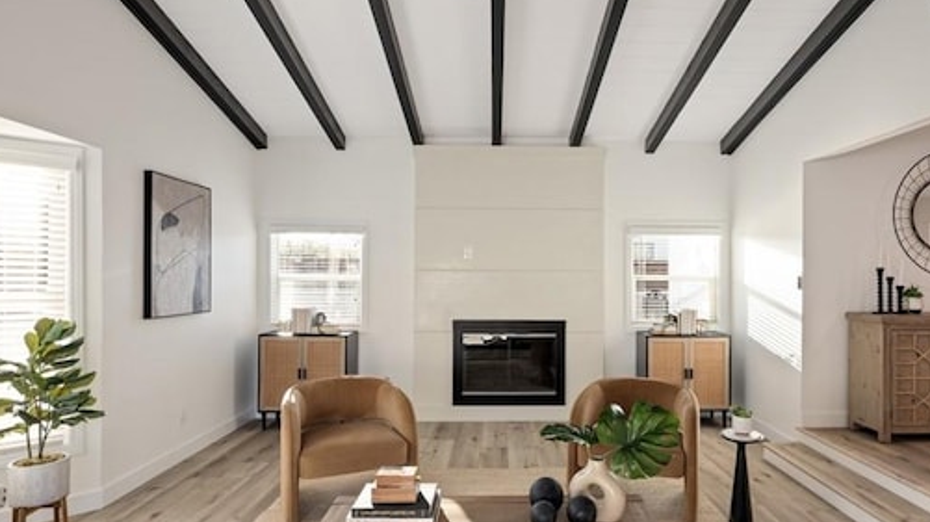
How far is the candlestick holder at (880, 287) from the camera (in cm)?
471.1
